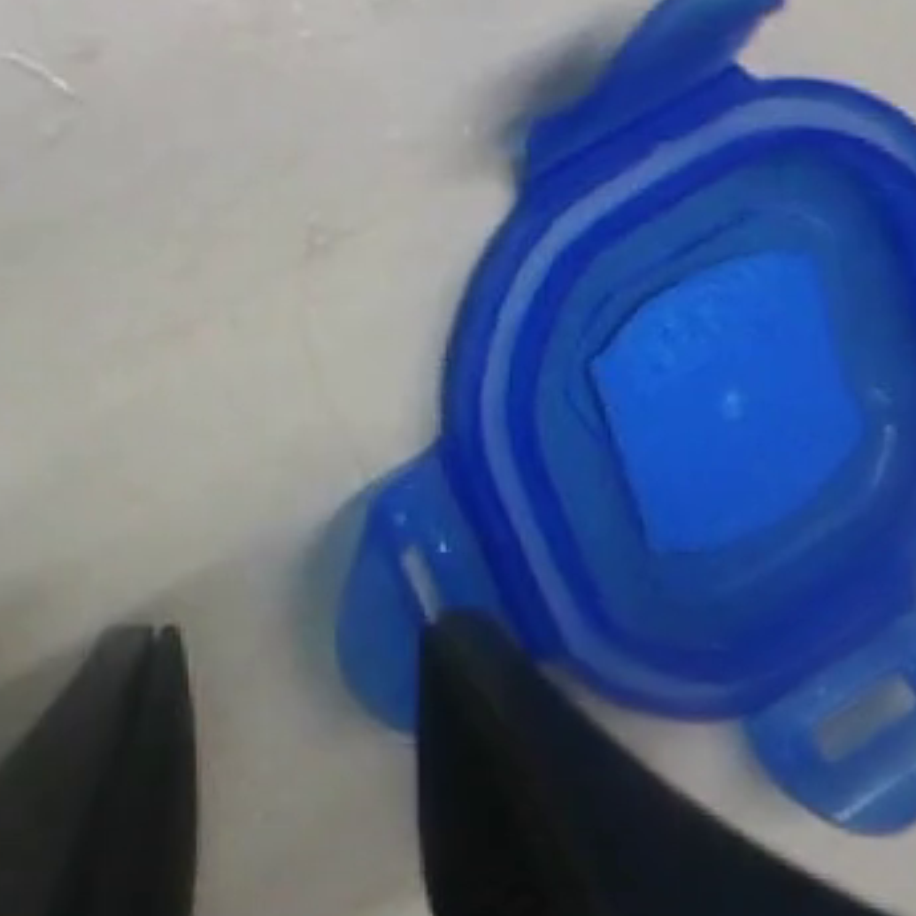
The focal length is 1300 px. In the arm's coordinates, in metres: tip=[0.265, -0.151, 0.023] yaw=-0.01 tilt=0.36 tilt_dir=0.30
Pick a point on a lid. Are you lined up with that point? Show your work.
Lid: pixel (723, 396)
Where the gripper would land: (186, 605)
Offset right in the picture ~ 0.070 m
Offset up in the picture ~ 0.024 m
Picture right, in the arm's axes = (cos(yaw), sin(yaw)) = (cos(-0.01), sin(-0.01)) = (1.000, -0.010)
Picture up, in the arm's axes = (-sin(yaw), cos(yaw)) = (0.010, 1.000)
Move = offset right * picture right + offset up * picture up = 0.070 * (1.000, -0.010) + 0.024 * (0.010, 1.000) = (0.070, 0.023) m
New position = tip + move = (0.265, -0.151) + (0.070, 0.023) = (0.335, -0.128) m
Distance to move = sqrt(0.070**2 + 0.023**2) = 0.074 m
Lined up (within 0.02 m)? 0.074 >= 0.02, so no
